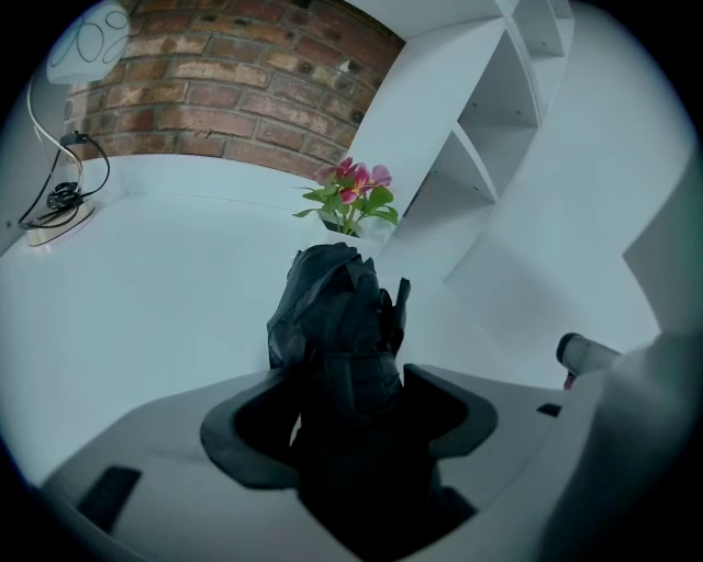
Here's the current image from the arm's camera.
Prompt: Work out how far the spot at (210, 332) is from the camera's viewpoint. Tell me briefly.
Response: Maybe 12.3 cm.

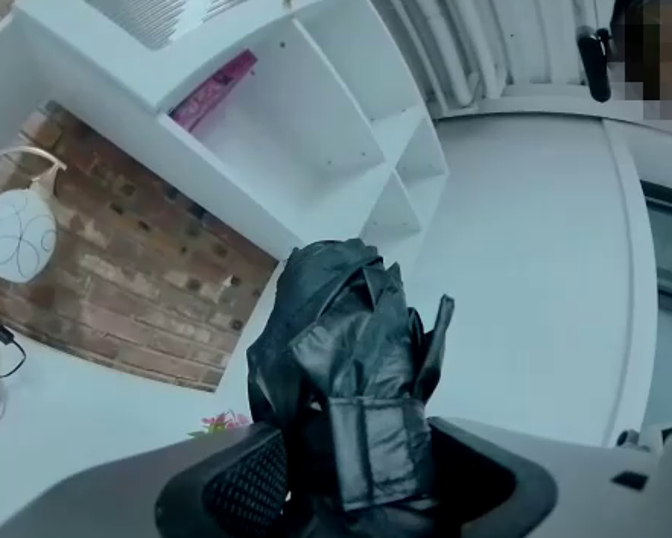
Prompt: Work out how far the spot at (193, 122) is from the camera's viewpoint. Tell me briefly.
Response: Maybe 38.5 cm.

